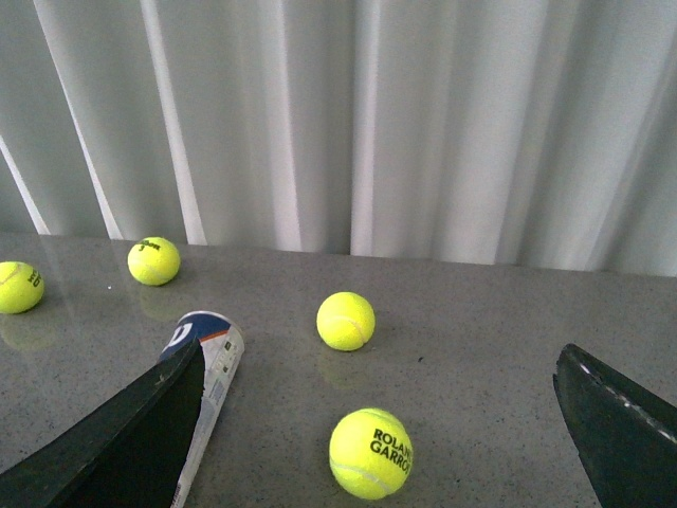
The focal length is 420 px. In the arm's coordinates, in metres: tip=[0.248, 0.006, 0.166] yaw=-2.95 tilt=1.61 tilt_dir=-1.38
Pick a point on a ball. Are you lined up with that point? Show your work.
Ball: pixel (370, 445)
Spot straight below the gripper: below the image
Offset right in the image ≈ 0.009 m
Offset up in the image ≈ 0.131 m
Image right, in the arm's axes = (cos(yaw), sin(yaw)) = (cos(-2.95), sin(-2.95)) = (-0.982, -0.190)
Image up, in the arm's axes = (-sin(yaw), cos(yaw)) = (0.190, -0.982)
Move = offset right × image right + offset up × image up = 0.009 × (-0.982, -0.190) + 0.131 × (0.190, -0.982) = (0.016, -0.130) m
Target = tip + move = (0.248, 0.006) + (0.016, -0.130) = (0.264, -0.124) m
Distance to move = √(0.016² + (-0.130)²) = 0.131 m
Lined up (within 0.02 m)? 0.131 ≥ 0.02, so no
